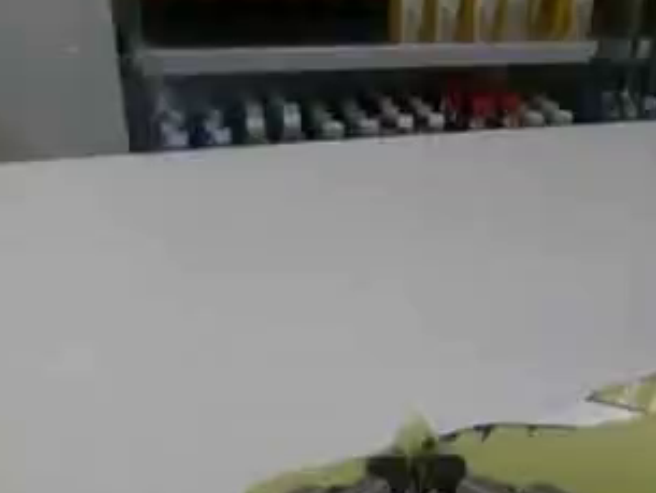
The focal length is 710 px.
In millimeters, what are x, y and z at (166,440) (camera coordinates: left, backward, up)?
(64, -283, -77)

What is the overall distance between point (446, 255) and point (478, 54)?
1029 millimetres

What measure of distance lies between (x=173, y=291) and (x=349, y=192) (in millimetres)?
173

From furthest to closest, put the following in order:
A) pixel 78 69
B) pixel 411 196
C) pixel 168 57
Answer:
pixel 78 69 > pixel 168 57 > pixel 411 196

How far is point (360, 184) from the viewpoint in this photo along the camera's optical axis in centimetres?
53.4

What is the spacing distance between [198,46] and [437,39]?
1.464 feet

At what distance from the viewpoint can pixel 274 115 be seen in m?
1.398

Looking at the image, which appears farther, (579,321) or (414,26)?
(414,26)

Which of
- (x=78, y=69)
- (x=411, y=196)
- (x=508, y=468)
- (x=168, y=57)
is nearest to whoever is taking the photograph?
(x=508, y=468)

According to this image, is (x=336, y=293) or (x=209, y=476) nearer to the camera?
(x=209, y=476)

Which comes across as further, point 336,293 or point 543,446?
point 336,293

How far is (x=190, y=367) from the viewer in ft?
1.078

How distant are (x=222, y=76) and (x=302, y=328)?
1.203 meters

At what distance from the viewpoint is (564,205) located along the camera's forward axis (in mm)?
500

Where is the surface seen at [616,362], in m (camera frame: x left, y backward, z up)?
(-0.138, -0.328, -0.055)

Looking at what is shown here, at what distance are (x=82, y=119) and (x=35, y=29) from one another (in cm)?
22.7

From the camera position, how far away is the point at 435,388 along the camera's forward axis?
1.023ft

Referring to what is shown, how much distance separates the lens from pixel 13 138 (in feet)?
5.966

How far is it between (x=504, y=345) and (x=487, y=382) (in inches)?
1.25

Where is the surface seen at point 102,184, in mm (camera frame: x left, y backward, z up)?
(162, -528, 44)

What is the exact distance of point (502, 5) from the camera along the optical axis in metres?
1.372

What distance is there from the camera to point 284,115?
4.545 ft

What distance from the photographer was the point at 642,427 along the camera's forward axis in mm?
266
